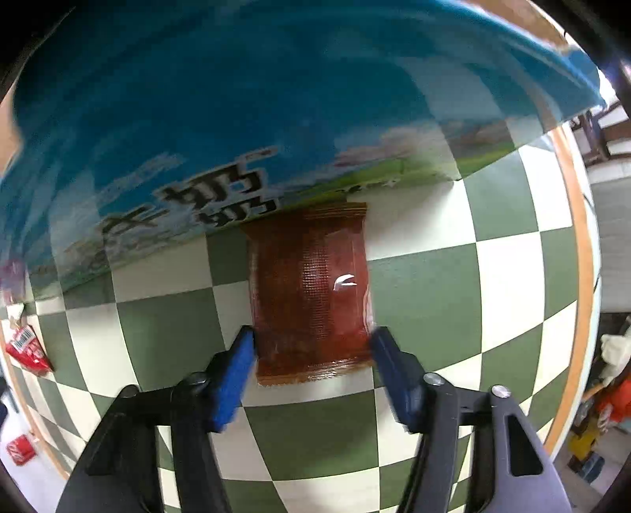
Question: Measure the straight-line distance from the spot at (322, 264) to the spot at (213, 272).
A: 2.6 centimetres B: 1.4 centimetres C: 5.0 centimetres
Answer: C

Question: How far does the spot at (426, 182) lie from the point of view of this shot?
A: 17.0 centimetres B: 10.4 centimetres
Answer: B

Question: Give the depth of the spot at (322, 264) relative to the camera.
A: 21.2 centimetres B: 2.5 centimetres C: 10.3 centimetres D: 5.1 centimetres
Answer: C

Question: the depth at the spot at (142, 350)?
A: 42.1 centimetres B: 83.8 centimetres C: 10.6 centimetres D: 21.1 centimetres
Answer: C

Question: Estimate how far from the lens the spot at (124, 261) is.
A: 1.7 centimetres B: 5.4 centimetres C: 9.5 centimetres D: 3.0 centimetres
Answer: C

